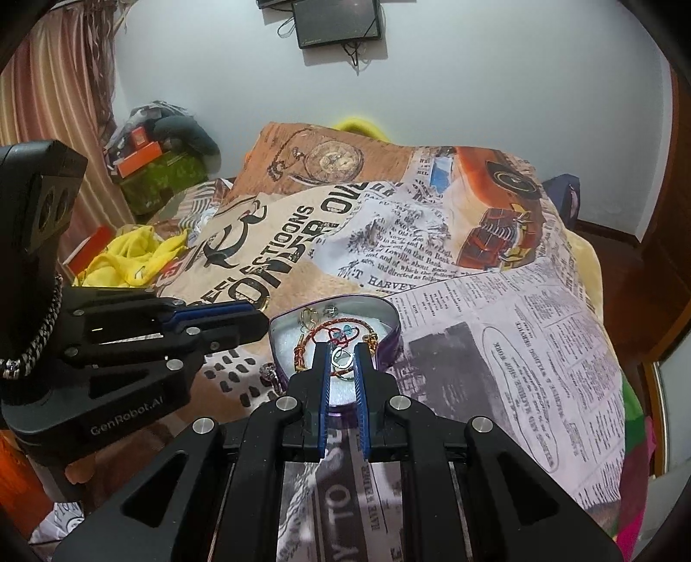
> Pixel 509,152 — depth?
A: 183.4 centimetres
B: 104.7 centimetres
B
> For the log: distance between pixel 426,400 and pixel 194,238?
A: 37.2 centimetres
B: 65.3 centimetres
B
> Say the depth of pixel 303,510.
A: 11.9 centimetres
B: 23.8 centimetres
A
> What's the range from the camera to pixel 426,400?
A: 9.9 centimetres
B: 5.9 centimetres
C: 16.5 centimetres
C
